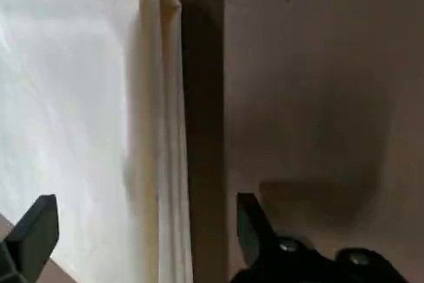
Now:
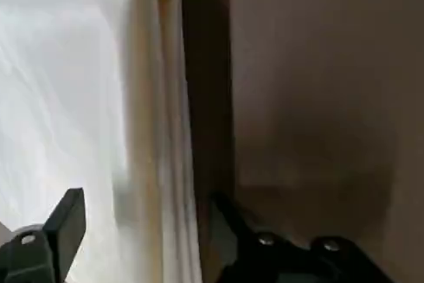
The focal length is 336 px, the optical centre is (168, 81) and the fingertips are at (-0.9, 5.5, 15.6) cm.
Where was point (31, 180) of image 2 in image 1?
[33, 174]
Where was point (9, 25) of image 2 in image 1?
[20, 31]
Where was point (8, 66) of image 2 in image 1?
[17, 68]
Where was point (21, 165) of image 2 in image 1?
[25, 161]
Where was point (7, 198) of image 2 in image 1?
[8, 191]
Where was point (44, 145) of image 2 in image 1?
[49, 143]
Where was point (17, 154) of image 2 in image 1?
[22, 150]
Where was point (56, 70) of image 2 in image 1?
[64, 74]
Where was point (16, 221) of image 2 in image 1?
[14, 214]
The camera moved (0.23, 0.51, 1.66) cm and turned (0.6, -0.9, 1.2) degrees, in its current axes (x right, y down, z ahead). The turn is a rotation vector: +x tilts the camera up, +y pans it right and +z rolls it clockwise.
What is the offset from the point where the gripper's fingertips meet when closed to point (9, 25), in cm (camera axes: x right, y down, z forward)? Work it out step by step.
In image 1: (20, 31)
Lens distortion: small
Corrected for the turn = (20, 31) rotated by (-0.6, 0.9, -1.2) degrees = (26, 38)
Shift in x = 26 - 9 = 17 px
Pixels from centre = 26 - 168 = -142 px
Depth = (focal length · move right - pixels from centre · move ahead) / shift = (336 · 0.23 - (-142) · 1.66) / 17 = (77.28 - (-235.72)) / 17 = 313 / 17 = 18.4 cm
Right of the camera = (x - centre x) · depth / focal length = (9 - 168) · 18.4 / 336 = -8.7 cm
Down from the camera = (y - centre y) · depth / focal length = (25 - 81) · 18.4 / 336 = -3.1 cm
Offset = (right, down, depth) - fingertips = (-8.7, -3.1, 18.4) - (-0.9, 5.5, 15.6) = (-7.8, -8.6, 2.8) cm
If I closed now, would that point be between the fingertips? no
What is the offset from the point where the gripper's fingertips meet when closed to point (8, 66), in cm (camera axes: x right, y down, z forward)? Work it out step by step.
In image 1: (17, 68)
Lens distortion: small, but the parallax is too slight for a reliable depth
Estimated depth ≈ 21.0 cm
Right of the camera = (x - centre x) · depth / focal length = (8 - 168) · 21.0 / 336 = -10.0 cm
Down from the camera = (y - centre y) · depth / focal length = (66 - 81) · 21.0 / 336 = -0.9 cm
Offset = (right, down, depth) - fingertips = (-10.0, -0.9, 21.0) - (-0.9, 5.5, 15.6) = (-9.1, -6.4, 5.4) cm
If I closed now, would that point be between the fingertips? no
